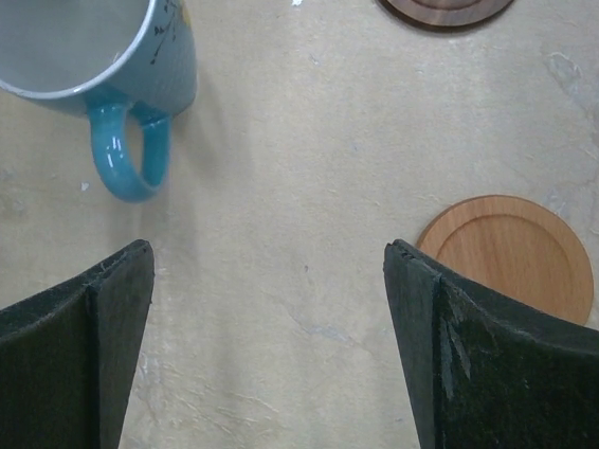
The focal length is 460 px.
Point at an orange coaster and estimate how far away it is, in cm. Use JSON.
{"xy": [496, 236], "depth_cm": 23.6}
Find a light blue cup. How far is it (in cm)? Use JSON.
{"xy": [78, 38], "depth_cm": 21.8}
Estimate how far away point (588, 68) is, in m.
0.243
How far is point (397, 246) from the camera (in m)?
0.142
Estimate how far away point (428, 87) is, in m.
0.253
